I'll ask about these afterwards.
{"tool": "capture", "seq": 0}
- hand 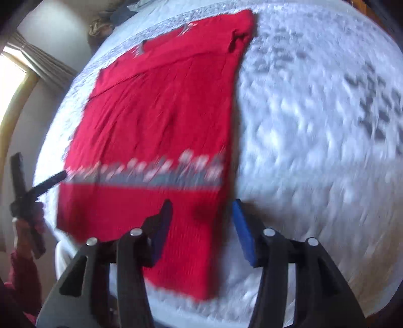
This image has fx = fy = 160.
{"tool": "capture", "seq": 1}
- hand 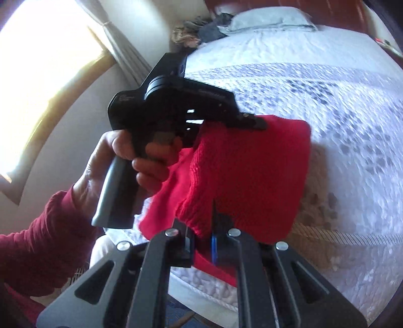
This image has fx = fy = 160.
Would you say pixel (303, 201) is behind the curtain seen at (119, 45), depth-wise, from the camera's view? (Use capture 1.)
No
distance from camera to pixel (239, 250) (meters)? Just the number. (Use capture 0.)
0.116
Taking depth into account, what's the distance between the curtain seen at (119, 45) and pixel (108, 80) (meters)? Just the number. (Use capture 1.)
0.332
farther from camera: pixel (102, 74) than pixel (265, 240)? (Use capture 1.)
Yes
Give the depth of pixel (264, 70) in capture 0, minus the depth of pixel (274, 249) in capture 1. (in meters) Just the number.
0.094
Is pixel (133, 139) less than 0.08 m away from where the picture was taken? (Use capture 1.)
No
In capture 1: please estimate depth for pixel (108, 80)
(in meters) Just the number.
1.010
